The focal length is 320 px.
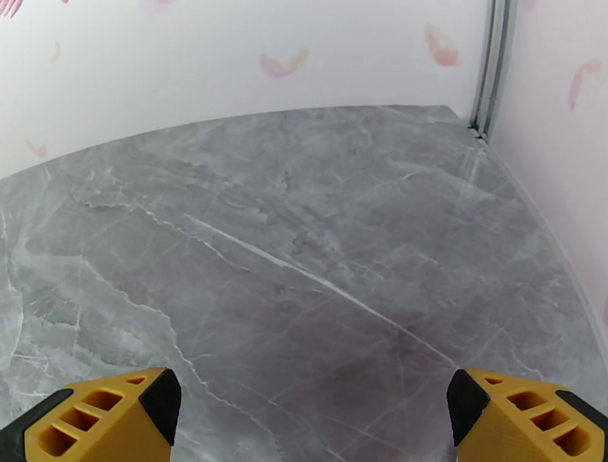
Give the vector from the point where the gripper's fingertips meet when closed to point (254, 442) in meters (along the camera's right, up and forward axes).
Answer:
(-0.037, -0.076, 0.068)

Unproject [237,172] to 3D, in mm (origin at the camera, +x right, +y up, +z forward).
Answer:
(-81, 65, 337)

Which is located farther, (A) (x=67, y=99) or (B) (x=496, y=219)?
(A) (x=67, y=99)

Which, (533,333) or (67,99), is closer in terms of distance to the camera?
(533,333)

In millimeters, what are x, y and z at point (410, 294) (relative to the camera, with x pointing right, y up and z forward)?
(71, -45, 226)

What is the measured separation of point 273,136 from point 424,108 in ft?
0.750

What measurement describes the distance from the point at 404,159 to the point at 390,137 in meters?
0.048

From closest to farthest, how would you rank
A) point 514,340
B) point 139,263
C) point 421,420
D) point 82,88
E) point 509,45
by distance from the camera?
point 421,420, point 514,340, point 139,263, point 509,45, point 82,88

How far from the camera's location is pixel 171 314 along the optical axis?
22.0cm

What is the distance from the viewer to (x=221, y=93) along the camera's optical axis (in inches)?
16.03

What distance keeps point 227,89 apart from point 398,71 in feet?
0.790

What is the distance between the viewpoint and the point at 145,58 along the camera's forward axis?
350 millimetres

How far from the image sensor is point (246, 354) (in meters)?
0.199

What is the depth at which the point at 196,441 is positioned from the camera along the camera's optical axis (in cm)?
15.6

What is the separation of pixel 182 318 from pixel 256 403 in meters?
0.086

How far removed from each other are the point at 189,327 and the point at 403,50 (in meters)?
0.418

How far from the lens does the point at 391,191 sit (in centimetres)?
30.4

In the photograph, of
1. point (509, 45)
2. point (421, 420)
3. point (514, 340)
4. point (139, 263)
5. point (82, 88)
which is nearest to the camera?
point (421, 420)

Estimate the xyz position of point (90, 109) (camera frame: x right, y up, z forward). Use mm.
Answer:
(-355, 195, 384)

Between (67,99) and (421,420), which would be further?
(67,99)

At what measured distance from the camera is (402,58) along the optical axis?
386 mm

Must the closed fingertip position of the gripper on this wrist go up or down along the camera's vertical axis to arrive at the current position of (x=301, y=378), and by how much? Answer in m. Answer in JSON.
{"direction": "down", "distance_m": 0.042}

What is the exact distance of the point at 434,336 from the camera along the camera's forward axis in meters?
0.201

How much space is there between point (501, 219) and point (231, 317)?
0.846 ft

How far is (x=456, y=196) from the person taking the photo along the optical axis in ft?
0.974

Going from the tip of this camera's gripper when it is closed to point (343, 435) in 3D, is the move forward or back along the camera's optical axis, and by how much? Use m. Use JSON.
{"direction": "forward", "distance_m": 0.070}

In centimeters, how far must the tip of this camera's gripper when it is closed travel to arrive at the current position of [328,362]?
10.9
